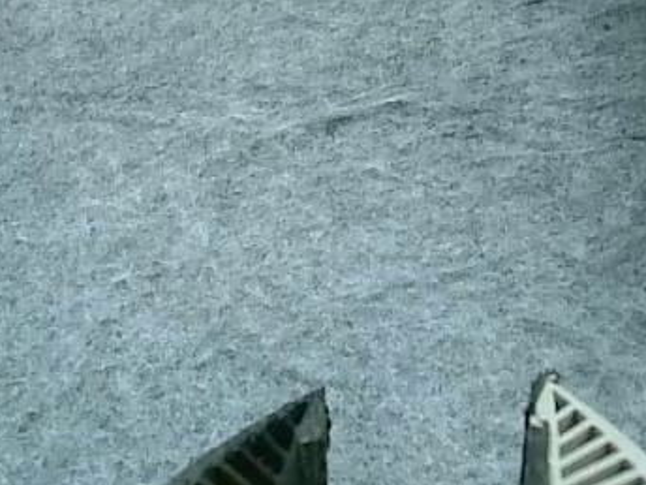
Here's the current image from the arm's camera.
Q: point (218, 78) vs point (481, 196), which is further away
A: point (218, 78)
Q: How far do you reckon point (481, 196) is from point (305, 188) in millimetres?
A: approximately 42 mm
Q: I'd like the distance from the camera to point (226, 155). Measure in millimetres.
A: approximately 211 mm
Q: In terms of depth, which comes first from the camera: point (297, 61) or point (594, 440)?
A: point (594, 440)
